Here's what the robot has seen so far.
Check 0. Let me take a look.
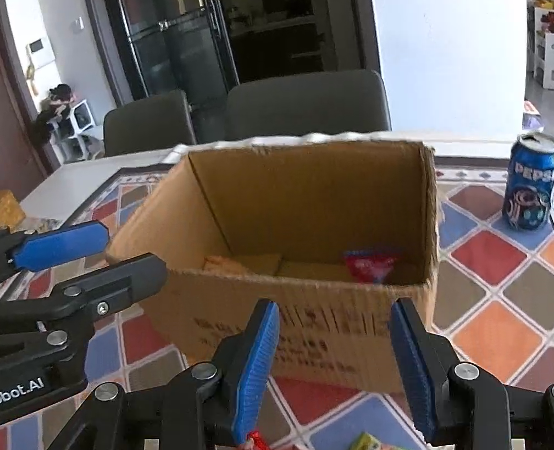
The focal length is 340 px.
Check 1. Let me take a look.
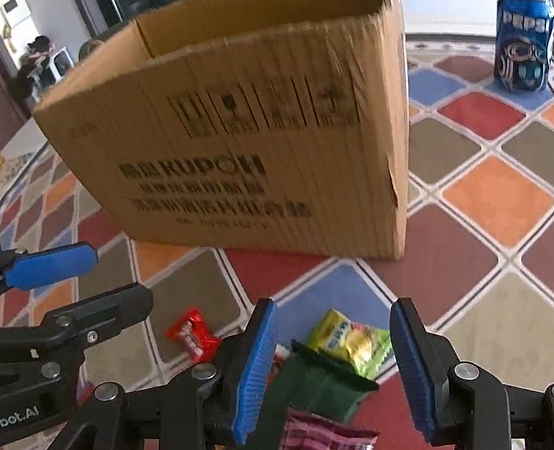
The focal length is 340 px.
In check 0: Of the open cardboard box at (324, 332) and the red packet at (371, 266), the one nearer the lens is the open cardboard box.
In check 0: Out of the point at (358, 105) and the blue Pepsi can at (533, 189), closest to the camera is the blue Pepsi can at (533, 189).
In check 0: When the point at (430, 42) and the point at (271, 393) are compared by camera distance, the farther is the point at (430, 42).
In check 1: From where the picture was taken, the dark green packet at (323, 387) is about 15.5cm away.
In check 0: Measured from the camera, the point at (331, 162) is 27.9cm away.
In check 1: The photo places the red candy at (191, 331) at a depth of 19.4cm.
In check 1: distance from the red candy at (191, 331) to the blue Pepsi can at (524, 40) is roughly 36.4cm
